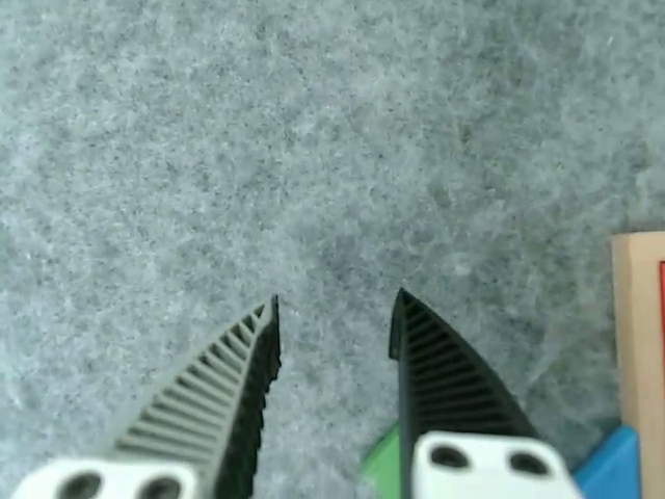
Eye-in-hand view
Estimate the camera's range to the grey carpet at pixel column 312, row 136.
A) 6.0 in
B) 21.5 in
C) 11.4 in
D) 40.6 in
A)
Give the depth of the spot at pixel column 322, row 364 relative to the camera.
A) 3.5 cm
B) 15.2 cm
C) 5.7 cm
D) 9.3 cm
B)
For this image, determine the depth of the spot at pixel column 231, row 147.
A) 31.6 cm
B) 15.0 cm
B)
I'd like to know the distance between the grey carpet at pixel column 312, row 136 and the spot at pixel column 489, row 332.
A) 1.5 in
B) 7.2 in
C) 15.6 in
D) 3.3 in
D)
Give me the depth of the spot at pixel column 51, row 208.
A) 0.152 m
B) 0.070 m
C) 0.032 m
A)
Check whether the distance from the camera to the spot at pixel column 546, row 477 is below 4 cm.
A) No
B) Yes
A)
